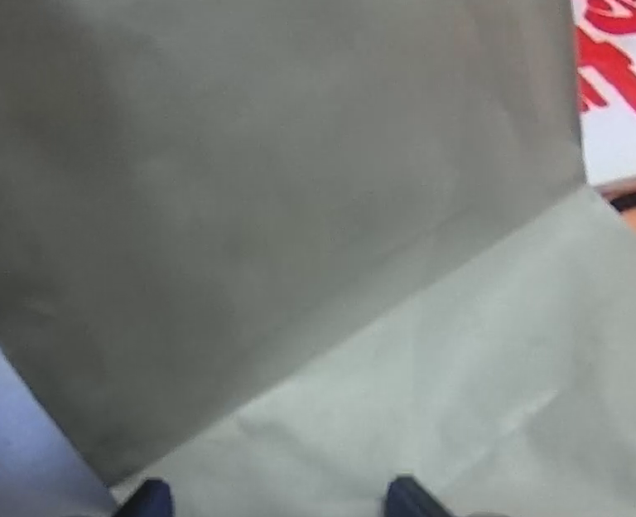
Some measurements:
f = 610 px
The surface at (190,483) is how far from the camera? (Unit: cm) 15.4 cm.
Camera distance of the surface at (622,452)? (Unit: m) 0.147 m.
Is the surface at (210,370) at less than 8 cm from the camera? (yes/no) No.
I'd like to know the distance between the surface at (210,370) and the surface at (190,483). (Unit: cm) 3.0 cm.
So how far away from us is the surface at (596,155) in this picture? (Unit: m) 0.231 m.
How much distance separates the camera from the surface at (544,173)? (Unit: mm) 204 mm.
